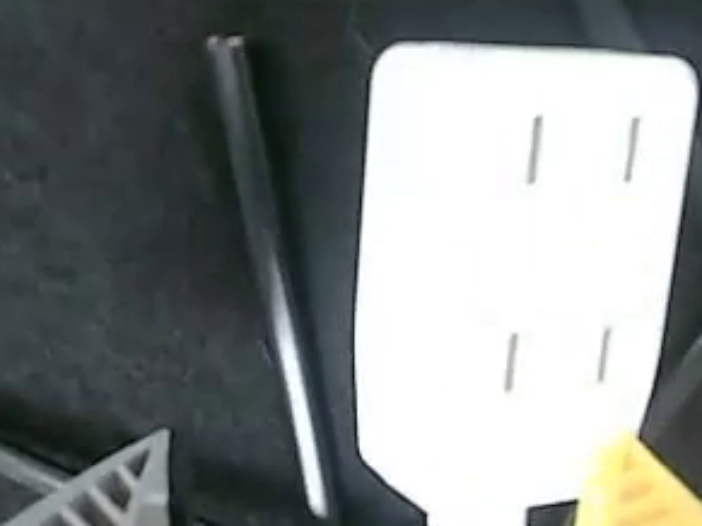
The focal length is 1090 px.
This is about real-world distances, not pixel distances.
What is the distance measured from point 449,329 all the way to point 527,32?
0.039m

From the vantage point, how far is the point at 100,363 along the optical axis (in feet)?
0.457

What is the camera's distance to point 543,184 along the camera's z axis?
0.106m

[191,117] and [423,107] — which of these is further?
[191,117]

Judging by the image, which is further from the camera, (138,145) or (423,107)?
(138,145)

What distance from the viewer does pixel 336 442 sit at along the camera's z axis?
0.144 metres

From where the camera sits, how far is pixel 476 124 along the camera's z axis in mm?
102

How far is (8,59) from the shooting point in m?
0.128

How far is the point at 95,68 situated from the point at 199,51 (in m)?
0.013

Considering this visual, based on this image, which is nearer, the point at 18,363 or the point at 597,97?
the point at 597,97

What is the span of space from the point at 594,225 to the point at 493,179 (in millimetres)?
12

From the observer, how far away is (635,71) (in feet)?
0.348

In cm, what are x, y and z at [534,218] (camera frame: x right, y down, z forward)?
(1.7, -0.4, 10.7)

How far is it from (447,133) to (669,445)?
0.063 meters

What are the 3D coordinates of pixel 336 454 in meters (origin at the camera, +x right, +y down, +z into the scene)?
(-0.002, 0.025, 0.145)

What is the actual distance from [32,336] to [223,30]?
0.046 m

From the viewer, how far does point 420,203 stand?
10.6 cm

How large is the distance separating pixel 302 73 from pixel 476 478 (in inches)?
1.99

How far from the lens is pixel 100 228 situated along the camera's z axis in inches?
5.28

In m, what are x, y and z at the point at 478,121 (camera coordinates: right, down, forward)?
(0.012, -0.013, 0.102)

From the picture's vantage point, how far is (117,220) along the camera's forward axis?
0.134 metres
